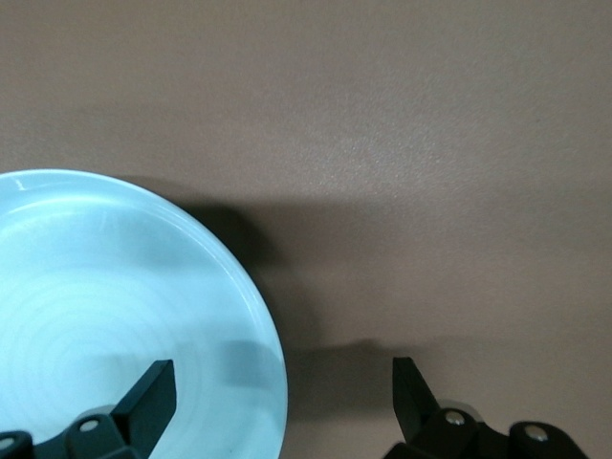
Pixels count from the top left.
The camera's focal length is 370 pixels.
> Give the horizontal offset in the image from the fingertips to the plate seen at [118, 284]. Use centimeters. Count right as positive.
-7.4
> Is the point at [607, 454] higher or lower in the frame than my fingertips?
lower
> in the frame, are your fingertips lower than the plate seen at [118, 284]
yes
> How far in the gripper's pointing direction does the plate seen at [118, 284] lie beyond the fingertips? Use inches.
0.2
